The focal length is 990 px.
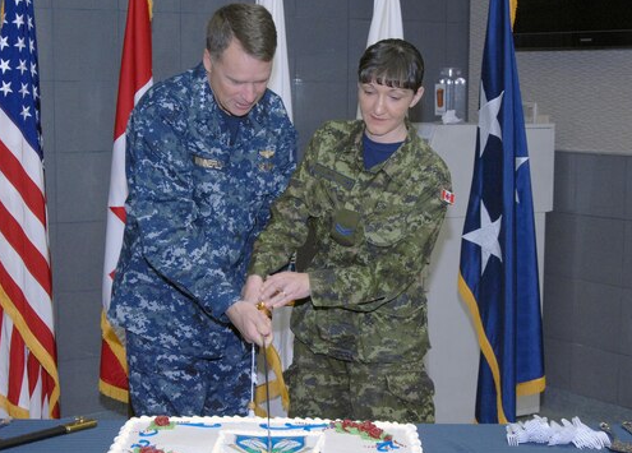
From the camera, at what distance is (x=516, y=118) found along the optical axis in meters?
3.44

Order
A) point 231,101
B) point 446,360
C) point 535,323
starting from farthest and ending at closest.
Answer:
point 446,360
point 535,323
point 231,101

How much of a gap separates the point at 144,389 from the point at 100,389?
1.43 metres

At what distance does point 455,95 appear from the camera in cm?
466

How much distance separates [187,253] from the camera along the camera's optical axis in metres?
2.36

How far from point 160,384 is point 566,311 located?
2.69 meters

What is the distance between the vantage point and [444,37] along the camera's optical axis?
4.95 m

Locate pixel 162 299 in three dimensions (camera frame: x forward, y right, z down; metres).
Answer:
(2.55, -0.39, 0.19)

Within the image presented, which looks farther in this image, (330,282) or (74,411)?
(74,411)

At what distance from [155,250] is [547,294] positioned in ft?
9.38

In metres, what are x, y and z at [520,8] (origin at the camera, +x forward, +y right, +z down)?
(4.67, 0.95, -1.01)

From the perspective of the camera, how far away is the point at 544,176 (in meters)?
4.40

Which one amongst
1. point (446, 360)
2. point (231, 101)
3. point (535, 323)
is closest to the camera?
point (231, 101)

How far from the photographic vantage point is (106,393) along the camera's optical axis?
3.85 m

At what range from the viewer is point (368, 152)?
257 cm

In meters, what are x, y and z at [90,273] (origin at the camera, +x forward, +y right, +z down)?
(4.27, -0.98, 0.20)

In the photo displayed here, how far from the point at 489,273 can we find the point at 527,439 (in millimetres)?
1482

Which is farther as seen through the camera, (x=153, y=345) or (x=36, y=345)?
(x=36, y=345)

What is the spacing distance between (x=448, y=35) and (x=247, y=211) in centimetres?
270

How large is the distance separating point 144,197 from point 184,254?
0.17 m

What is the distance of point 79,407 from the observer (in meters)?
4.32

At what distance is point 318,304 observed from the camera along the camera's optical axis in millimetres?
2397

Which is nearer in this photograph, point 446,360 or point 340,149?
point 340,149
